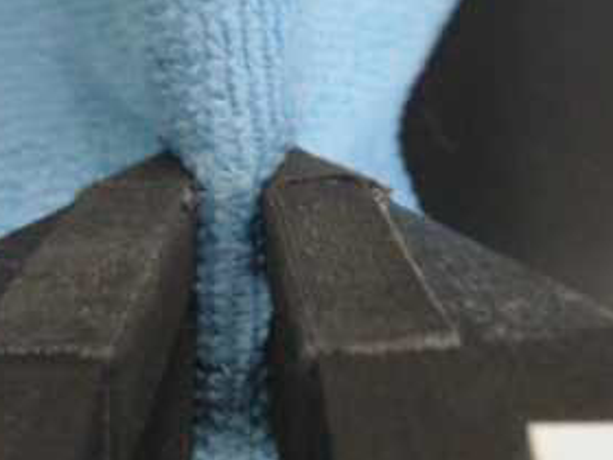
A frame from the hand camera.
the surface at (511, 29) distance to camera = 242 mm
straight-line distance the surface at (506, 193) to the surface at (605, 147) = 19 mm
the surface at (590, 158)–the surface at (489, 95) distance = 21 mm
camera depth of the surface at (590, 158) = 247 mm
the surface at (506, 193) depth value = 248 mm
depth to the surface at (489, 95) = 245 mm
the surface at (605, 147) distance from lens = 247 mm
